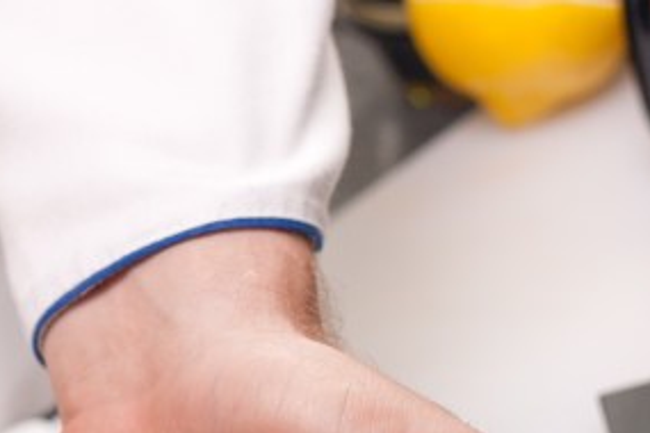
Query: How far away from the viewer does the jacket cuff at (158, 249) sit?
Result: 0.735 m
